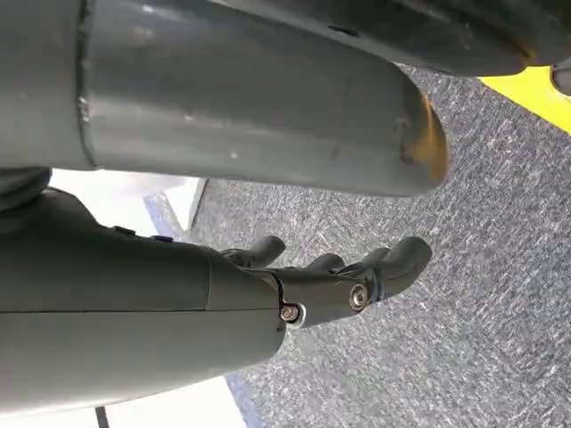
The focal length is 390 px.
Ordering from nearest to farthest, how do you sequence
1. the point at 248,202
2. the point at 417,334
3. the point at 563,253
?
the point at 563,253 → the point at 417,334 → the point at 248,202

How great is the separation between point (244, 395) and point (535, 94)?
3.441 ft

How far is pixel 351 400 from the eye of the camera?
0.800m

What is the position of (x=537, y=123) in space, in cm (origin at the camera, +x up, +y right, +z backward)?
(12.4, 34.3, -49.3)

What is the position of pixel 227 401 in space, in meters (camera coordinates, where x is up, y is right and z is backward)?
(-0.574, -0.173, -1.189)

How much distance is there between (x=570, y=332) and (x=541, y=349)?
0.160 feet

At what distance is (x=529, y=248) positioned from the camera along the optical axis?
1.677 feet

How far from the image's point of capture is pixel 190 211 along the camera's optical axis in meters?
1.323

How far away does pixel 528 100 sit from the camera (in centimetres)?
50.2

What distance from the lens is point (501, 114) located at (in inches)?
20.90

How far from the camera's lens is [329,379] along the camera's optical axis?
84.9 cm

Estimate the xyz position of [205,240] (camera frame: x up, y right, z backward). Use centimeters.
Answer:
(-8.5, -25.2, -126.5)

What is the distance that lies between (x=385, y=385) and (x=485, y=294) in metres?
0.287

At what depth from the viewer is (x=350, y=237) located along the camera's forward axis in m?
0.780

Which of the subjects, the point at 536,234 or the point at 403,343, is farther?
the point at 403,343

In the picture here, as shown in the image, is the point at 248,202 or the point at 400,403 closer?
the point at 400,403

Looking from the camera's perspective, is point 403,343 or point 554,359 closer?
point 554,359

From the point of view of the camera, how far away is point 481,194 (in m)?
0.562

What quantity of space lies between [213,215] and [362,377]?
26.31 inches

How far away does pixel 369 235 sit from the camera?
2.428 ft

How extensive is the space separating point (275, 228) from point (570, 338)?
2.152 feet

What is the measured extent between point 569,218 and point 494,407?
12.29 inches

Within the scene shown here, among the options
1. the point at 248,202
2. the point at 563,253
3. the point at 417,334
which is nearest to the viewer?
the point at 563,253
